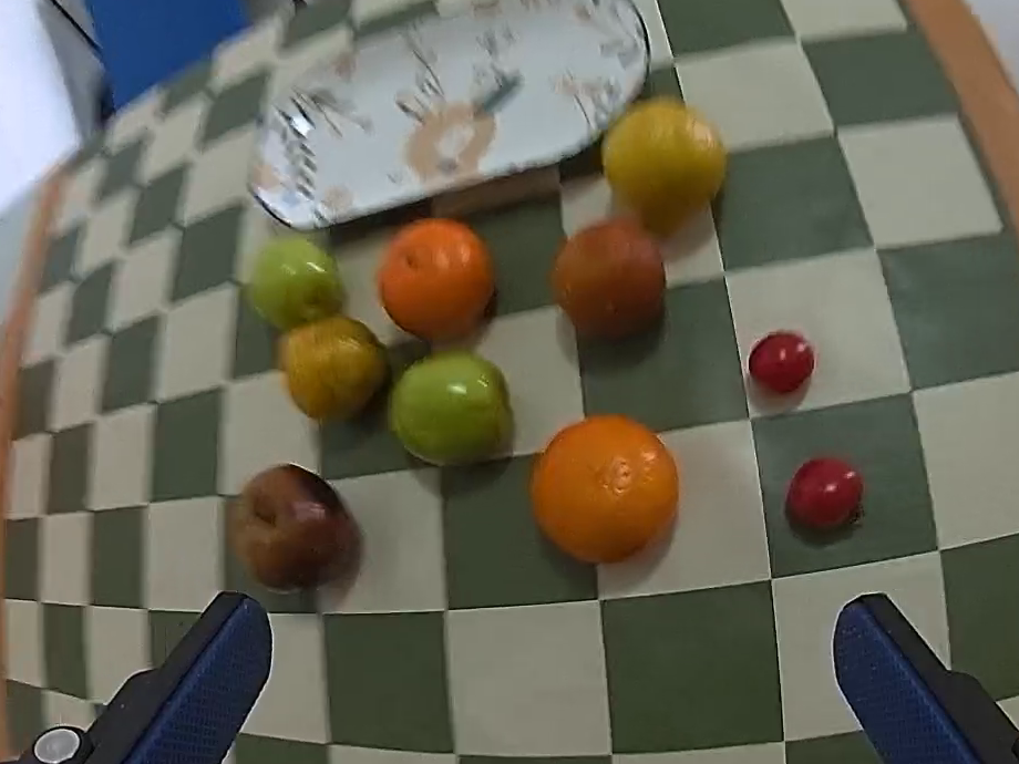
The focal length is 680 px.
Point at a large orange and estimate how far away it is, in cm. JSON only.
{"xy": [607, 478], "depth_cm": 28.0}
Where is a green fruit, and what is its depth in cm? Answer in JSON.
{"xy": [446, 408], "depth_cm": 31.1}
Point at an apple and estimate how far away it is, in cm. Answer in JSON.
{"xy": [292, 528], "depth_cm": 31.1}
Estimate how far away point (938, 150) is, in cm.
30.8
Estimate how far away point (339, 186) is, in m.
0.419
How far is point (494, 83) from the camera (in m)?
0.403
